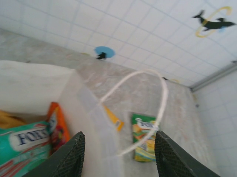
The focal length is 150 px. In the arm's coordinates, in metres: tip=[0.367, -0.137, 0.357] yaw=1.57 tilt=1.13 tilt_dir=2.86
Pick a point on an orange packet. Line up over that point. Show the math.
Orange packet: pixel (57, 127)
Going straight down, the gripper lands at: (46, 169)
Error right in the picture ≈ -0.013 m (measured parallel to the ground, though from here the point appears right of the landing spot)
Error up in the picture ≈ 0.069 m
Picture right, in the arm's axes = (cos(yaw), sin(yaw)) = (cos(1.57), sin(1.57)) = (0.001, 1.000)
Picture up, in the arm's axes = (-sin(yaw), cos(yaw)) = (-1.000, 0.001)
Move = error right × picture right + error up × picture up = -0.013 × (0.001, 1.000) + 0.069 × (-1.000, 0.001) = (-0.069, -0.013) m
Goal = tip + move = (0.367, -0.137) + (-0.069, -0.013) = (0.298, -0.150) m
Length of the move = √((-0.069)² + (-0.013)²) = 0.070 m
Lined up already (within 0.02 m)? 0.070 ≥ 0.02, so no
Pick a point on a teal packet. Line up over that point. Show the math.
Teal packet: pixel (22, 147)
Going straight down, the gripper lands at: (46, 169)
Error right in the picture ≈ -0.062 m
Error up in the picture ≈ 0.024 m
Picture right, in the arm's axes = (cos(yaw), sin(yaw)) = (cos(1.57), sin(1.57)) = (0.001, 1.000)
Picture up, in the arm's axes = (-sin(yaw), cos(yaw)) = (-1.000, 0.001)
Move = error right × picture right + error up × picture up = -0.062 × (0.001, 1.000) + 0.024 × (-1.000, 0.001) = (-0.024, -0.062) m
Goal = tip + move = (0.367, -0.137) + (-0.024, -0.062) = (0.343, -0.199) m
Length of the move = √((-0.024)² + (-0.062)²) = 0.066 m
Lined up already (within 0.02 m)? 0.066 ≥ 0.02, so no
